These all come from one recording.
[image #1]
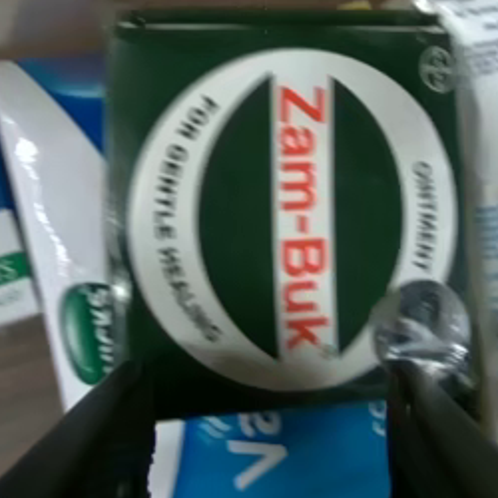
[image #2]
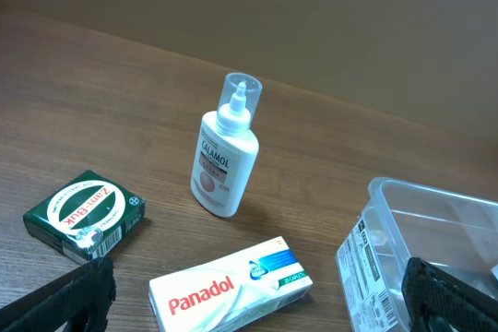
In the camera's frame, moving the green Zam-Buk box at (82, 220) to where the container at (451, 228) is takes 31.6 centimetres to the right, 1.6 centimetres down and 4.7 centimetres forward.
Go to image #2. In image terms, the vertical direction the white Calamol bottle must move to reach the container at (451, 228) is down.
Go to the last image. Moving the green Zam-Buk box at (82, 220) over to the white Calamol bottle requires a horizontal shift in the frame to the right.
